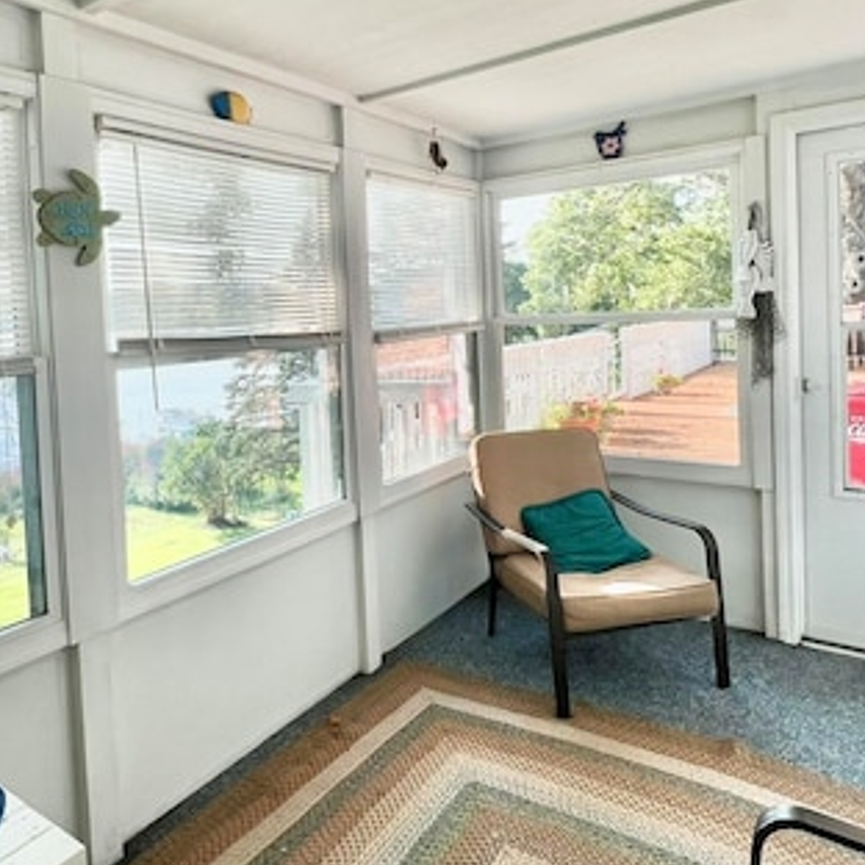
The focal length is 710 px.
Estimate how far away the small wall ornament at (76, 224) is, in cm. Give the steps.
Opposite edges: (32, 192), (105, 231)
Actual size ≈ 22.0 cm
Apparent size = √((105 - 32)² + (231 - 192)²) = 83 px
Depth = focal length · actual size / apparent size = 710 · 22.0 / 83 = 188.2 cm
